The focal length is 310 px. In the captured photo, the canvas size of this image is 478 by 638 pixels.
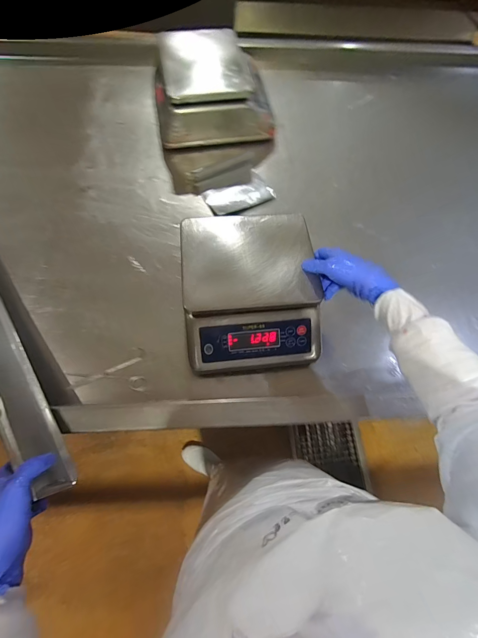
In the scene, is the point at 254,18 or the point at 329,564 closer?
the point at 329,564

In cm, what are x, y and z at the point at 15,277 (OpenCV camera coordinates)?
(-43.7, -8.2, 60.2)

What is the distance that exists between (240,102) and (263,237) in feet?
1.317

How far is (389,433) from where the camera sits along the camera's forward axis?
49.19 inches

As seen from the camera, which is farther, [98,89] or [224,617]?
[98,89]

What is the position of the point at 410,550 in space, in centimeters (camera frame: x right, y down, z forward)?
(8.1, 10.9, 14.5)

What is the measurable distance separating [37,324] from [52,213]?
0.265 m

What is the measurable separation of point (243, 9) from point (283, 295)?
71.79 inches

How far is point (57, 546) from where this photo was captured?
3.453ft

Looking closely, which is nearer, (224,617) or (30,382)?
(224,617)

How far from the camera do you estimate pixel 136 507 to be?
3.597 feet

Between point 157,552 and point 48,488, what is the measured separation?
846 mm

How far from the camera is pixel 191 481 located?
1.142m

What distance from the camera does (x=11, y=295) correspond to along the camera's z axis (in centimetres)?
57.5

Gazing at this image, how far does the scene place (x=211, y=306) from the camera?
48.7 cm

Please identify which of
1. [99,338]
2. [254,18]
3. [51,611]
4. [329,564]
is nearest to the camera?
[329,564]

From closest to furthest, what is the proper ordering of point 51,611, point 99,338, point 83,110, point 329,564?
point 329,564, point 99,338, point 83,110, point 51,611

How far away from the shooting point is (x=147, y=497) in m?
1.118

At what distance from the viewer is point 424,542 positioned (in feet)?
0.479

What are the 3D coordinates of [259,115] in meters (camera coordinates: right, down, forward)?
(0.050, -0.486, 0.737)

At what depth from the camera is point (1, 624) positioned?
0.287m

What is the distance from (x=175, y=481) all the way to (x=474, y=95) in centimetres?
165.2

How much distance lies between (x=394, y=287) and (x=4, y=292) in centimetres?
66.3
